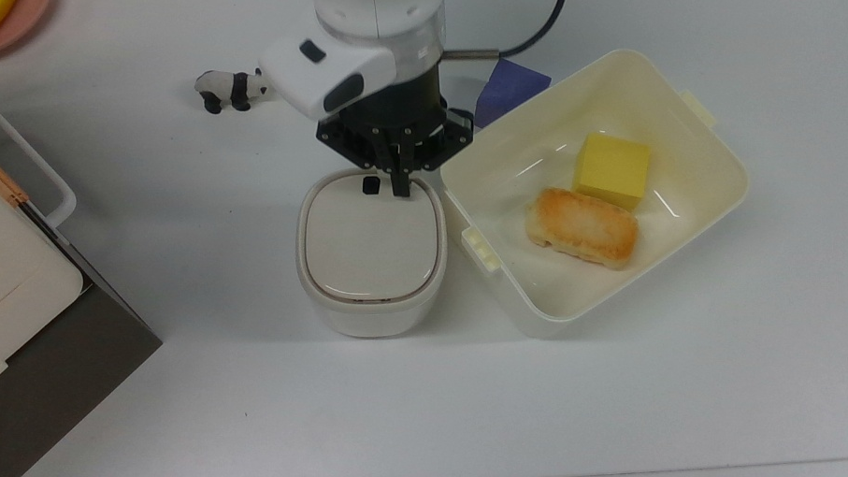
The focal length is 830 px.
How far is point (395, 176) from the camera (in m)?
0.708
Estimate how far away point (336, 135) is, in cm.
67.1
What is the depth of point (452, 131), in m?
0.663
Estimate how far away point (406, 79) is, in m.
0.565
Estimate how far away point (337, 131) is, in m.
0.675
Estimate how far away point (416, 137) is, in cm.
65.4
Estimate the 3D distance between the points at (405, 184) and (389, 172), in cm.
2.2
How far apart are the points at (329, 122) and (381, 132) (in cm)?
4.6
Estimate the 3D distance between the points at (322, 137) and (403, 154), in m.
0.067
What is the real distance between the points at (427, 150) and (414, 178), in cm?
3.5
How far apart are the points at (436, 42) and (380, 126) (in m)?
0.086
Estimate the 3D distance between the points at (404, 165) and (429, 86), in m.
0.110
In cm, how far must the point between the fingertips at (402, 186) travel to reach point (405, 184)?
2.3
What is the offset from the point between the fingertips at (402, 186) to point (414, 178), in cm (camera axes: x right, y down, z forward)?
1.1, -0.9, -2.3
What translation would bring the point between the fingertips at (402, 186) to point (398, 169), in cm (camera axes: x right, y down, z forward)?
-0.3, -1.6, -2.4
